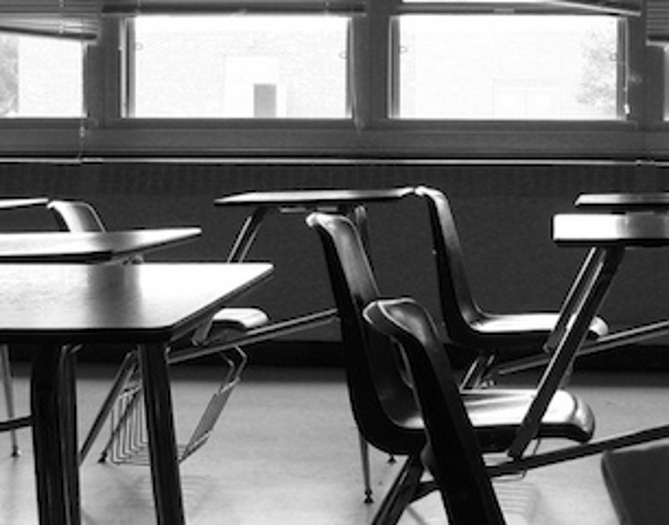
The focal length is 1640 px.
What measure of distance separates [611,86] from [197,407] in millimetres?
2441

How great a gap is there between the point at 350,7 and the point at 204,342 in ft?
9.65

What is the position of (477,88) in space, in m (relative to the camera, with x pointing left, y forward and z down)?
(-0.64, 7.23, -0.77)

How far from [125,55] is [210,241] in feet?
3.22

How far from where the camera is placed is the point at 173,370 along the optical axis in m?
6.94

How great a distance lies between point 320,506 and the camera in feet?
14.1

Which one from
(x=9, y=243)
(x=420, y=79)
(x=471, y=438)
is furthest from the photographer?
(x=420, y=79)

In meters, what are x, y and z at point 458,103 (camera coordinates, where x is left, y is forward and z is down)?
(-0.55, 7.26, -0.71)

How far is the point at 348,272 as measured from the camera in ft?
9.60

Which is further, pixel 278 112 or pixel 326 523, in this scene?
pixel 278 112

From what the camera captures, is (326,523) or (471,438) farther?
(326,523)

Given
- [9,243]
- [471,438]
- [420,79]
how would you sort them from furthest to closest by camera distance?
1. [420,79]
2. [9,243]
3. [471,438]

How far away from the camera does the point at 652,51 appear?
7.09m

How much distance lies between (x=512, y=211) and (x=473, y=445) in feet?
17.8

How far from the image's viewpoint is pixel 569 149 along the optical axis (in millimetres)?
7124

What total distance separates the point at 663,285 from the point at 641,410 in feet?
4.04

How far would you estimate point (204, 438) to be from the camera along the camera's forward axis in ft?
15.7

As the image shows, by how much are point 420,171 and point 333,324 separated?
0.76 m

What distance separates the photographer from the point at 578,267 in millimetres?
6893

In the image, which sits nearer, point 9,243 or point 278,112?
point 9,243

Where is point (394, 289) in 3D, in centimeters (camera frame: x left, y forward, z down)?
(-26, 706, 12)

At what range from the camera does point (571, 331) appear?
3.37 m

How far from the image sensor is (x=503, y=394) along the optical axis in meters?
3.42
